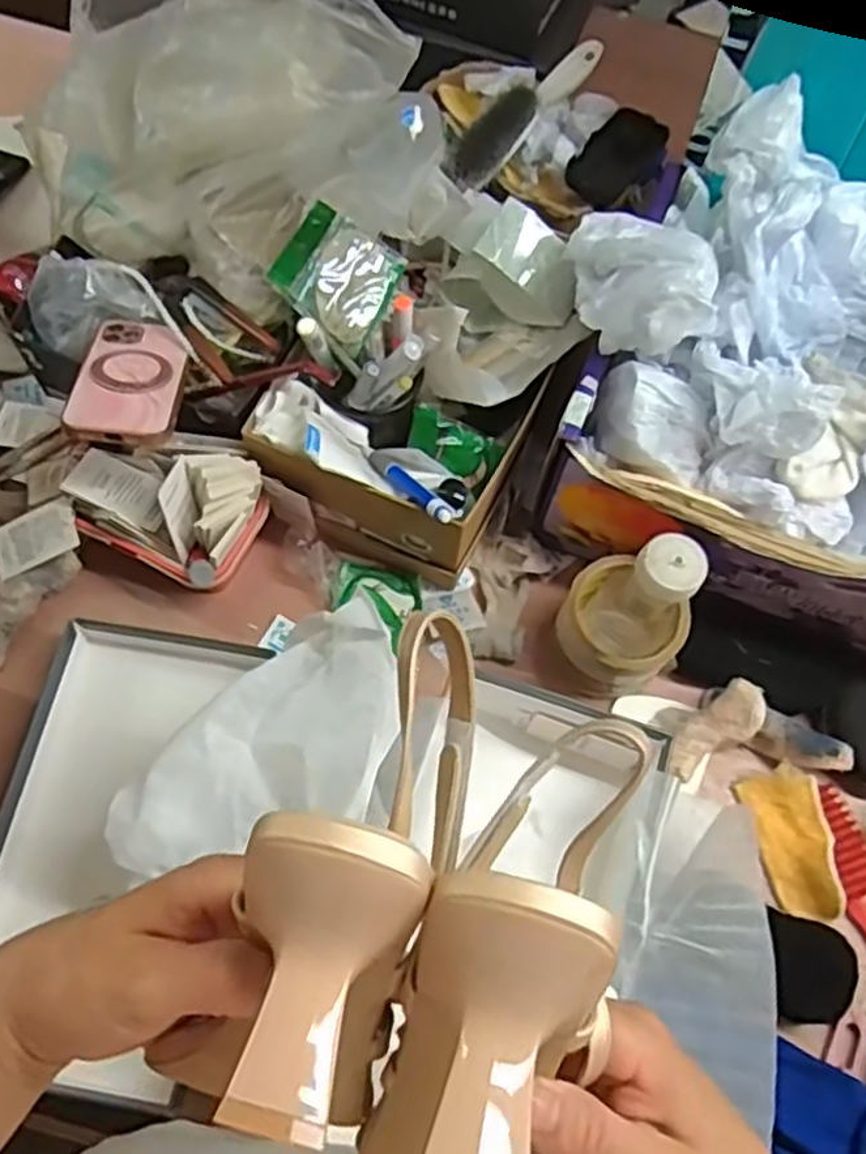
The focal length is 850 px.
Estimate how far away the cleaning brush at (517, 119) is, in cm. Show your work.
Edge pixels: (596, 40), (457, 187)
True size parallel to the image plane ≈ 17.7 cm
Size in pixels = √((596 − 457)² + (187 − 40)²) = 202 px
Depth = focal length × true size / size in pixels = 850 × 17.7 / 202 = 74.5 cm
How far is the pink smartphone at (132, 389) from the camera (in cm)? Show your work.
Edge pixels: (68, 396), (181, 396)
True size parallel to the image plane ≈ 8.4 cm
Size in pixels = 181 − 68 = 113 px
Depth = focal length × true size / size in pixels = 850 × 8.4 / 113 = 63.2 cm
